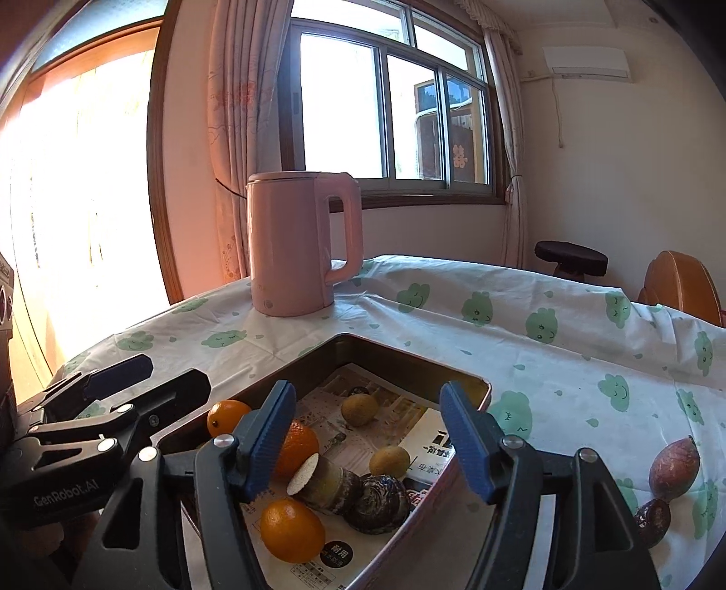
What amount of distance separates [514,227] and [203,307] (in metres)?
2.23

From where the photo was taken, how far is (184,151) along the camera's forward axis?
2.370 ft

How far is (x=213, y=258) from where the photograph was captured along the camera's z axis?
93.6 cm

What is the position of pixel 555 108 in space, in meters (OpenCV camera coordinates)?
(1.604, -1.736, 1.458)

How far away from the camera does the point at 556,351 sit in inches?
10.82

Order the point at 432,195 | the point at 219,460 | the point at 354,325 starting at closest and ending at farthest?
the point at 219,460
the point at 354,325
the point at 432,195

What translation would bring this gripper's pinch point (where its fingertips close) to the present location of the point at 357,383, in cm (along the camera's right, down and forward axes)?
(-0.9, 3.0, 12.8)

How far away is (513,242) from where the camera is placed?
6.537 ft

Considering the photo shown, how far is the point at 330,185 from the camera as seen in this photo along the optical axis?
356mm

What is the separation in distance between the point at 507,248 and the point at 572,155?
1.06 metres

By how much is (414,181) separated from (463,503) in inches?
63.24

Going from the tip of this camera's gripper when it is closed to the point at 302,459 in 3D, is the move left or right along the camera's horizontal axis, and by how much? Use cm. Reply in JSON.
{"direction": "left", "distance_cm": 4.1}

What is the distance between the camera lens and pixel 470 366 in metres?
0.26

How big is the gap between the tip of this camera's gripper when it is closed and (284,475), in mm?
92

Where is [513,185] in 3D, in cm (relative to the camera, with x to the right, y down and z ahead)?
(117.6, -101.4, 183.7)

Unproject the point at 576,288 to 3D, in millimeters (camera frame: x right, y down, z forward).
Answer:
(289, -33, 302)

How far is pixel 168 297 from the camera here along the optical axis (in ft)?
2.91

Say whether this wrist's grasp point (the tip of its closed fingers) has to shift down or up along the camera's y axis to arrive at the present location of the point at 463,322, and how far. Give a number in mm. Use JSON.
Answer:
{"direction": "up", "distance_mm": 24}

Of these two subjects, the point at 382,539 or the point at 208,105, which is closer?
the point at 382,539

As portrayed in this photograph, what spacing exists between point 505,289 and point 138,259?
1154mm

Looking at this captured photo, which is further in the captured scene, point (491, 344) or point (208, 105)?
point (208, 105)

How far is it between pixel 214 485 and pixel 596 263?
2070mm

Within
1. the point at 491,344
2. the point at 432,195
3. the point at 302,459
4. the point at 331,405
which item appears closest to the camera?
the point at 302,459

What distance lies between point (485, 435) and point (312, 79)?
1.48 meters

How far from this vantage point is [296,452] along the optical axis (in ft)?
0.50

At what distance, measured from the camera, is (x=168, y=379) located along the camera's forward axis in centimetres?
26.4

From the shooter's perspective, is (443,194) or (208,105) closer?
(208,105)
